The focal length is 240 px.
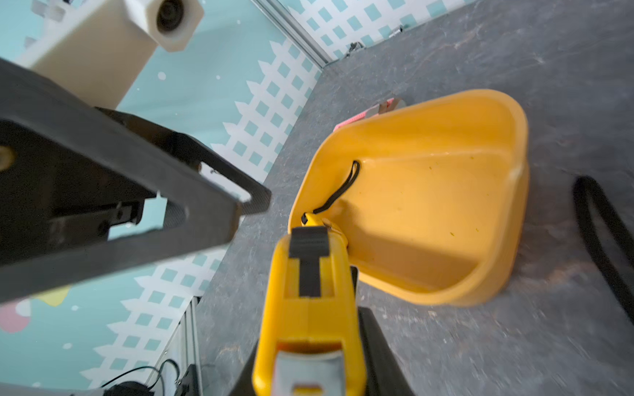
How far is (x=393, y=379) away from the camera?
0.208ft

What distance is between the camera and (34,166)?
0.076 m

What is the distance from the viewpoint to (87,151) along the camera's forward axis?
73mm

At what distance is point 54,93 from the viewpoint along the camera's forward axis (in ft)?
0.232

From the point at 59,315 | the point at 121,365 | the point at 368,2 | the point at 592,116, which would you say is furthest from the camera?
the point at 121,365

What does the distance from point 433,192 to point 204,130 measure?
0.565 meters

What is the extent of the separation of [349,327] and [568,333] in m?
0.185

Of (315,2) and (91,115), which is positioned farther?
(315,2)

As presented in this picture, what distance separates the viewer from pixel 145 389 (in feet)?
1.272

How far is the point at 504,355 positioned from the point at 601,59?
233mm

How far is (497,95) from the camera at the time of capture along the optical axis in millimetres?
181

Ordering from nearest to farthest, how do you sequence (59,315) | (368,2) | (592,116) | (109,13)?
1. (109,13)
2. (592,116)
3. (368,2)
4. (59,315)

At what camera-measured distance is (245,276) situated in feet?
1.654

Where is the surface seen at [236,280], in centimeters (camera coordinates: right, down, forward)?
(-17.1, 16.4, 52.4)

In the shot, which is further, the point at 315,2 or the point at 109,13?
the point at 315,2

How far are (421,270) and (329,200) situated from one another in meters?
0.164

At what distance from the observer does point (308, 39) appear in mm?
665

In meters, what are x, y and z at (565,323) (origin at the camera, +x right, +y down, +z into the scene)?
(0.155, 0.073, 0.153)

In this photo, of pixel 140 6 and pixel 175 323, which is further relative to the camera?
pixel 175 323

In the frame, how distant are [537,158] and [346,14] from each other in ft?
1.629

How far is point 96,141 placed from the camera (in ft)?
0.242

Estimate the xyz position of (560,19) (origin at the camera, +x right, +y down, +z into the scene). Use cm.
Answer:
(23.9, -16.4, 23.5)

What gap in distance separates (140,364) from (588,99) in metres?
0.953
